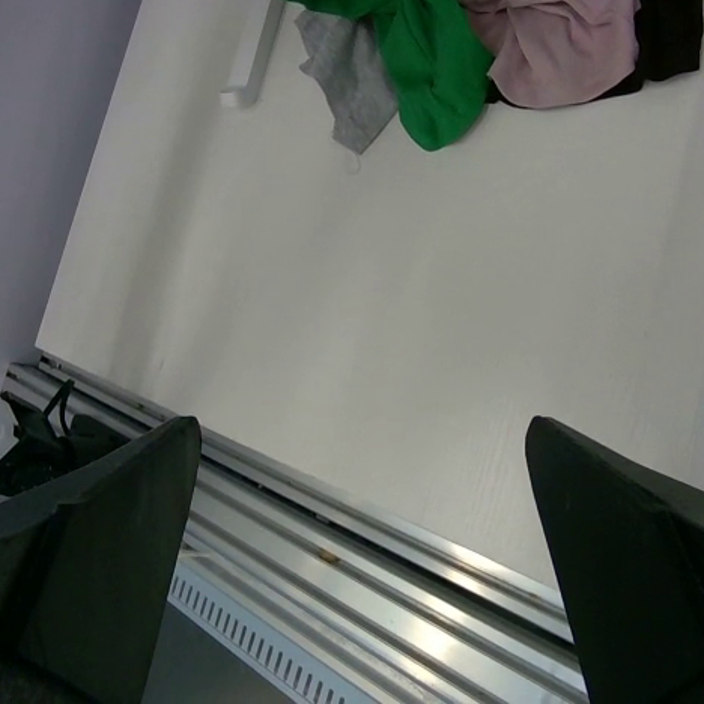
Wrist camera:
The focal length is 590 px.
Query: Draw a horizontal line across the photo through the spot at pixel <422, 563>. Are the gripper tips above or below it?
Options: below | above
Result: above
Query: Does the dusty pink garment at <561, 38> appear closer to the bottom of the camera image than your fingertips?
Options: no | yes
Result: no
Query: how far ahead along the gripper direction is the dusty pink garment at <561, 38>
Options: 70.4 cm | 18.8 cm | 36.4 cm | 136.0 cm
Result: 36.4 cm
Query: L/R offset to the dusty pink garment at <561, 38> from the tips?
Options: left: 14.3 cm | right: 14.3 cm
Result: right: 14.3 cm
